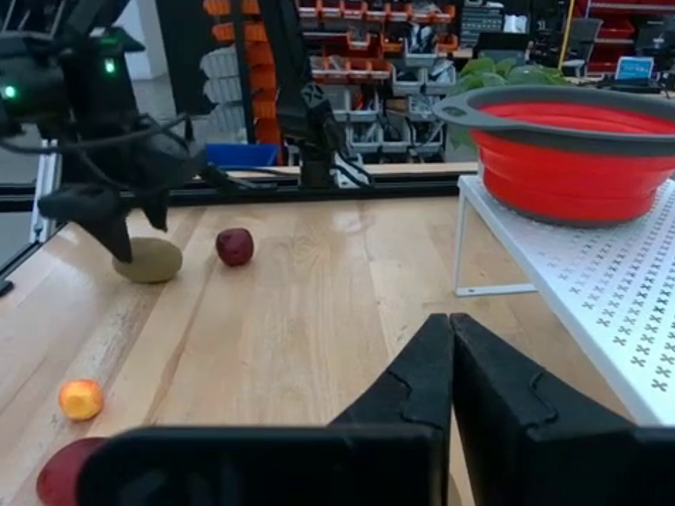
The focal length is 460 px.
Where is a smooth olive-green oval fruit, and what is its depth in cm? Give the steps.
Pixel: (155, 265)
Edge pixels: (147, 238), (147, 282)
Apparent span = 282 - 238 = 44 px
Actual span ~ 4.9 cm
Depth = focal length * actual span / apparent span = 460 * 4.9 / 44 = 51.2 cm
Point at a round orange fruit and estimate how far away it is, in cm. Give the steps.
Pixel: (80, 393)
Edge pixels: (80, 380), (80, 420)
Apparent span = 420 - 380 = 40 px
Actual span ~ 2.9 cm
Depth = focal length * actual span / apparent span = 460 * 2.9 / 40 = 33.4 cm
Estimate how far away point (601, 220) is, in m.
0.340
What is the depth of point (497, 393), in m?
0.067
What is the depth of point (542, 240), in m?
0.333
